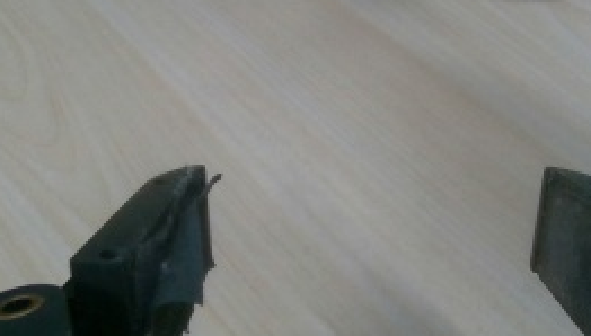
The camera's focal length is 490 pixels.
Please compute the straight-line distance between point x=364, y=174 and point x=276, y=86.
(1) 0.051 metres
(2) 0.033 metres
1
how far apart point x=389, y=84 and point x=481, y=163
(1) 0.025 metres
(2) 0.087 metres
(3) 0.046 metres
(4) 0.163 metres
3
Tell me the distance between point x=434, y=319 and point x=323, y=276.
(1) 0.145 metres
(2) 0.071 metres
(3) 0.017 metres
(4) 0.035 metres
4
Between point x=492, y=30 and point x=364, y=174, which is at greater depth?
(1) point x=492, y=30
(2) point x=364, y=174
1
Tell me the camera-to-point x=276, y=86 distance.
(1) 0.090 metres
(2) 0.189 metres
2
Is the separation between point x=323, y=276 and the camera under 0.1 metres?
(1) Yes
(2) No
2
